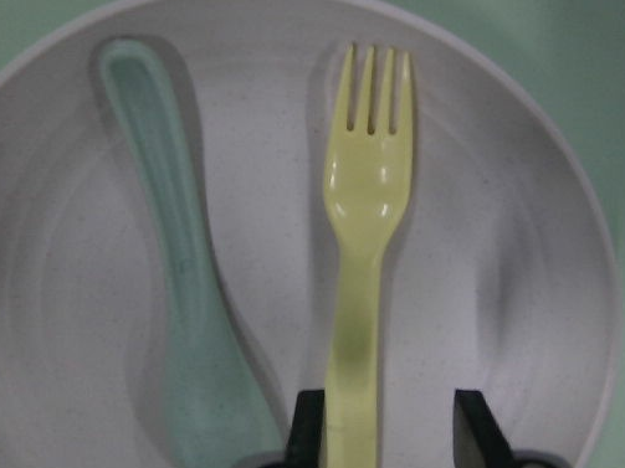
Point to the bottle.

Not in view.

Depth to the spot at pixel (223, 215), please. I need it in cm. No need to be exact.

17

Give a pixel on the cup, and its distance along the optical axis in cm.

No cup in view.

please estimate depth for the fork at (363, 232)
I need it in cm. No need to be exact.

16

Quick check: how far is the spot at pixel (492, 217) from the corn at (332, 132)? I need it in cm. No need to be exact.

Corn not found.

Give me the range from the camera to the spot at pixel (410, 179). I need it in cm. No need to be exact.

16

